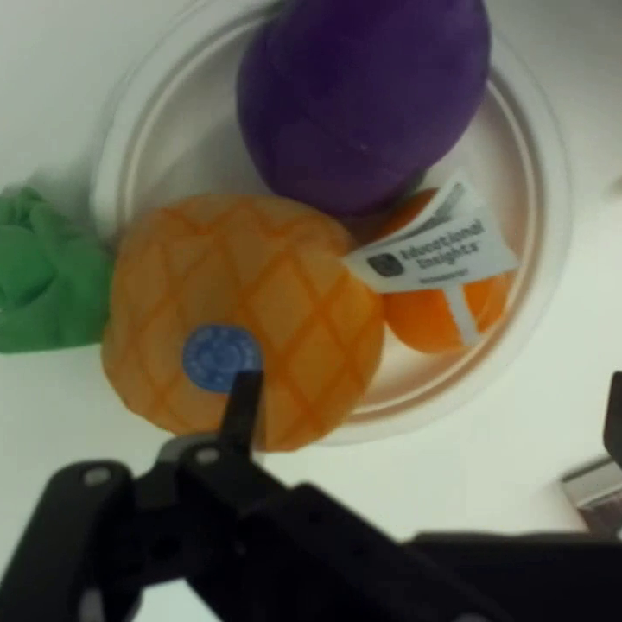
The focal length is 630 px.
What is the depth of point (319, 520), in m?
0.09
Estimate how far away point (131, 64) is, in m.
0.24
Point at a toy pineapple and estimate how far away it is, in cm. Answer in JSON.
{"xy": [259, 293], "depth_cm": 18.6}
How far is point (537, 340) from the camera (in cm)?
25.5
